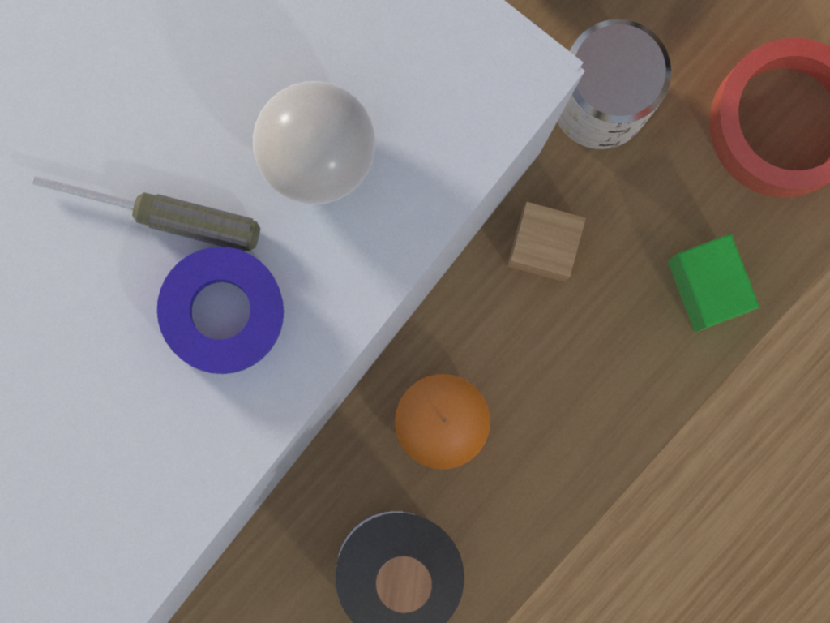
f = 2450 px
- please estimate depth for the ball at [314, 142]
[A] 0.29 metres
[B] 0.61 metres
[C] 1.26 metres
- C
- distance the bottle at [399, 571] and the block at [546, 242]
[A] 0.35 metres
[B] 0.19 metres
[C] 0.63 metres
- A
- distance camera the bottle at [399, 571]
[A] 1.33 metres
[B] 2.25 metres
- A
- how far is the spot at pixel [443, 464] from the spot at pixel [462, 448] in real life
(in meters)
- 0.02 metres
